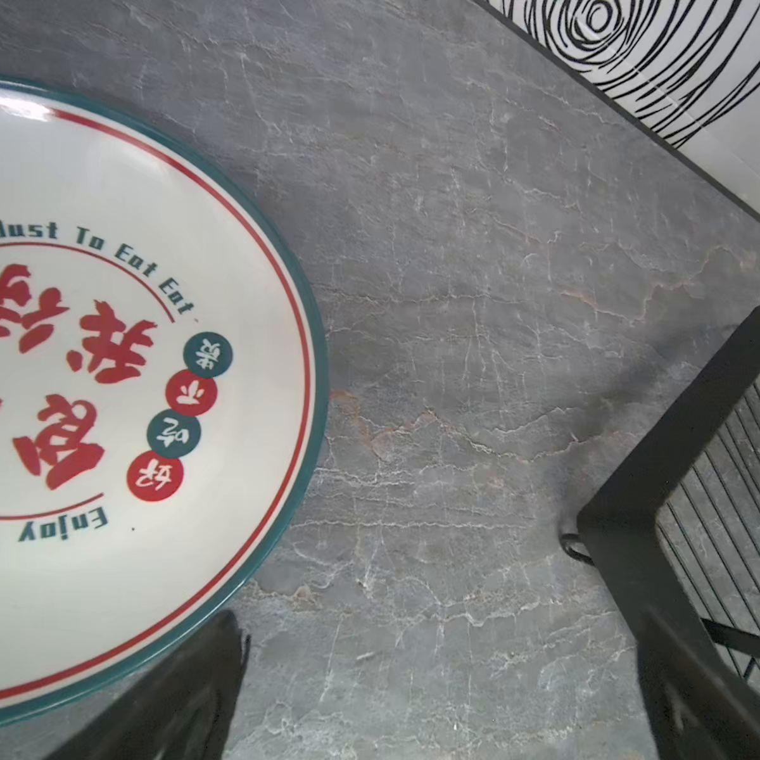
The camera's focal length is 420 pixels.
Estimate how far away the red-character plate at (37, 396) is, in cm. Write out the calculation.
Actual size ≈ 19.9 cm
Opposite edges: (82, 100), (82, 693)
Size in the image = 693 − 100 = 593 px
Distance = focal length × actual size / size in the image = 420 × 19.9 / 593 = 14.1 cm
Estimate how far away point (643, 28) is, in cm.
34.2
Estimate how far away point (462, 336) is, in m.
0.25
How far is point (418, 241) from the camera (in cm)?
24.6
